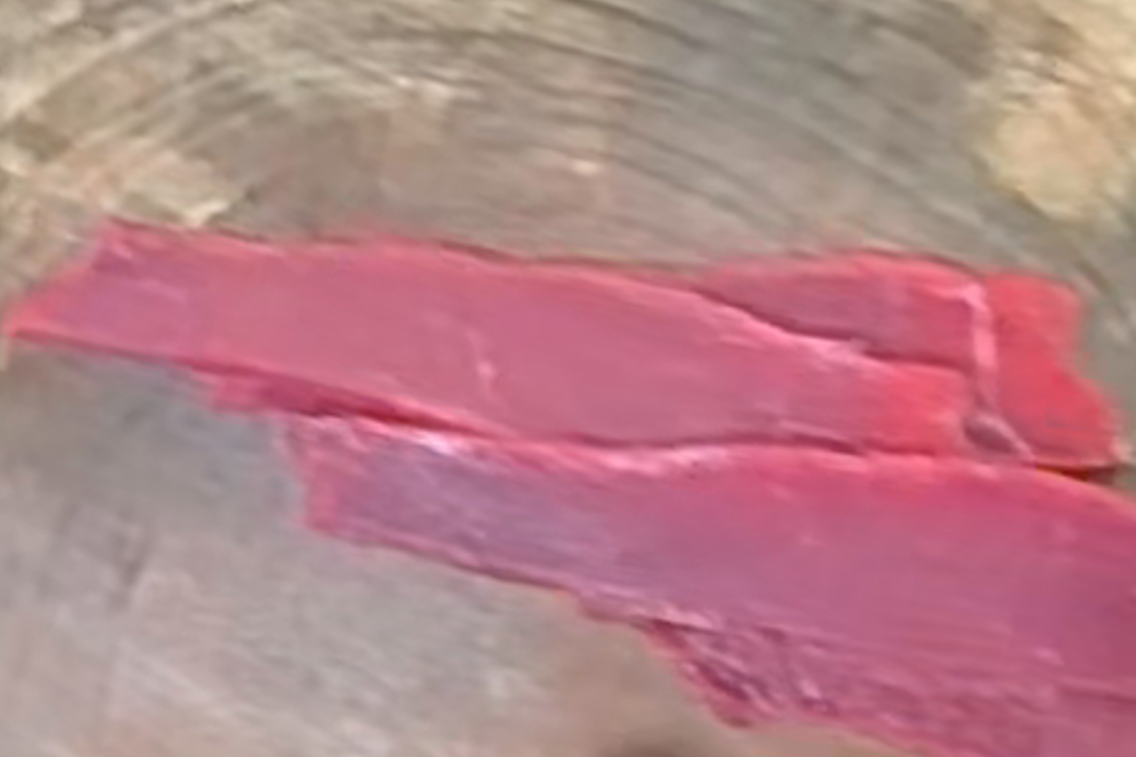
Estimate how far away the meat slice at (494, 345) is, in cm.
24.3
